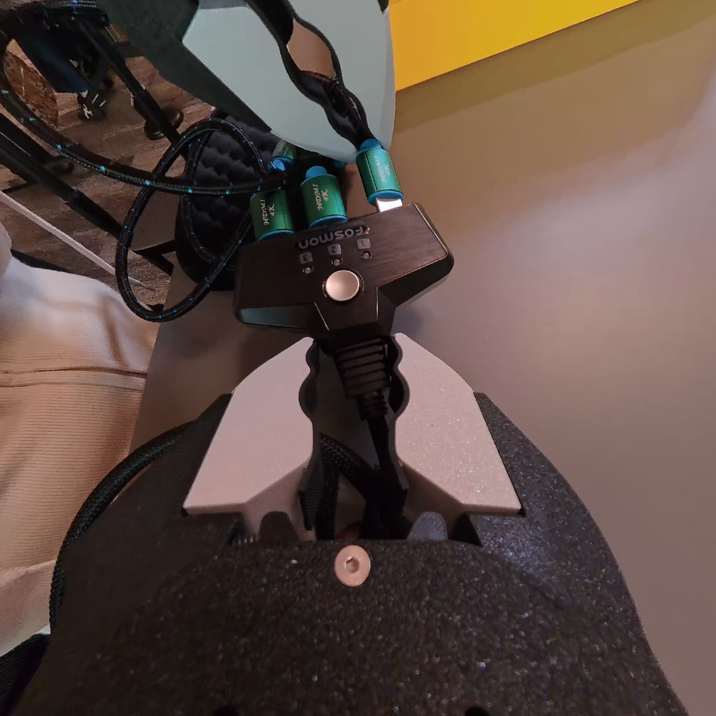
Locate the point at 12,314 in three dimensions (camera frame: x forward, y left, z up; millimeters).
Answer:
(184, 211, 27)

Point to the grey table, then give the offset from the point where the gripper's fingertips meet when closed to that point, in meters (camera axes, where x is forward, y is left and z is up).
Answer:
(562, 271), offset (0.011, -0.107, 0.037)

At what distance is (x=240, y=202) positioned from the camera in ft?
0.674

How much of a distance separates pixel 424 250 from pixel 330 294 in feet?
0.148

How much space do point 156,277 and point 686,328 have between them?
1580 millimetres

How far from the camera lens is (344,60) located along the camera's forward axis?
0.120 meters

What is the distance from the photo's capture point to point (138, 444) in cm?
18.0

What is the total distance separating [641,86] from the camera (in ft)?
0.597

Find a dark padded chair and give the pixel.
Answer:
[217, 182]

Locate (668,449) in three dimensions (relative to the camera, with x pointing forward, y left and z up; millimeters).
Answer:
(120, -124, -37)

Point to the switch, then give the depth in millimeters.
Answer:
[341,267], 130 millimeters

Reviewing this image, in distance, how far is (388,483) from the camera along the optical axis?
0.124 metres

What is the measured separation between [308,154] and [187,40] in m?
0.064

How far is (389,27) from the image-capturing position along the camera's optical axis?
11.6 centimetres

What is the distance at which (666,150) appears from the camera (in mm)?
164

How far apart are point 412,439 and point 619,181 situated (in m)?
0.196

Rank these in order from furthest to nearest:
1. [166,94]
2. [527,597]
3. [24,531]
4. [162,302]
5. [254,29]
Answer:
[166,94]
[162,302]
[24,531]
[254,29]
[527,597]

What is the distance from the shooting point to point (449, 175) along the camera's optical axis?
0.194 metres

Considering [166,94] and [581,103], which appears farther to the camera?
[166,94]

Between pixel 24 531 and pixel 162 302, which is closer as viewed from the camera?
pixel 24 531
